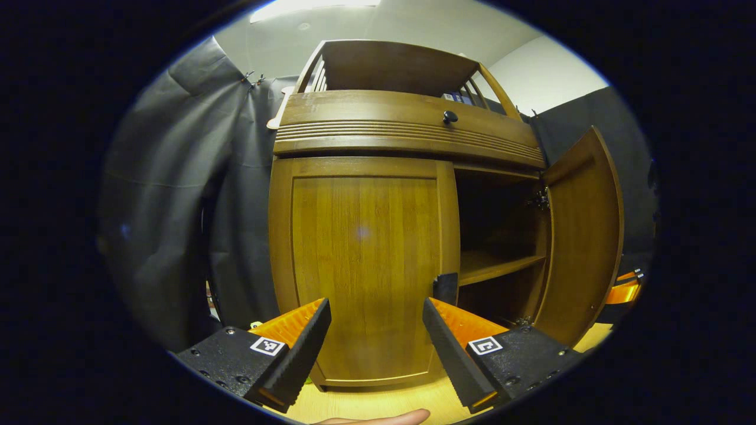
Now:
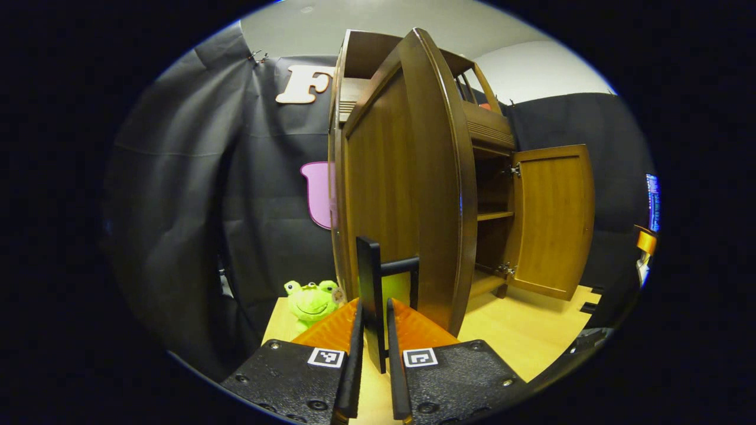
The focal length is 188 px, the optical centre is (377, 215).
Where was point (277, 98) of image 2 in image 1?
[268, 124]
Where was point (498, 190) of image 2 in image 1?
[522, 228]
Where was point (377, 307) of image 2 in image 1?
on the gripper
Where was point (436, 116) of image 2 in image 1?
moved
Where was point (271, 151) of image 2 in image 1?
[261, 182]
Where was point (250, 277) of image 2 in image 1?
[237, 307]
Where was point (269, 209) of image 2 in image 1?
[258, 243]
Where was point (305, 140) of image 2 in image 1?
hidden
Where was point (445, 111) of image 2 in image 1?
moved
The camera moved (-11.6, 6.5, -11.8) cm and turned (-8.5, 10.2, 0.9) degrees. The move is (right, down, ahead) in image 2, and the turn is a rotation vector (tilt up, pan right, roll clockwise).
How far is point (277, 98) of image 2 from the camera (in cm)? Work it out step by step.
Same point in image 1: (268, 124)
Lens distortion: too large to triangulate
Depth by eye ≈ 54.7 cm
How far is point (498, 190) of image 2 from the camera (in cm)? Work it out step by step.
Same point in image 1: (522, 228)
Lens distortion: too large to triangulate
Depth by eye ≈ 55.7 cm
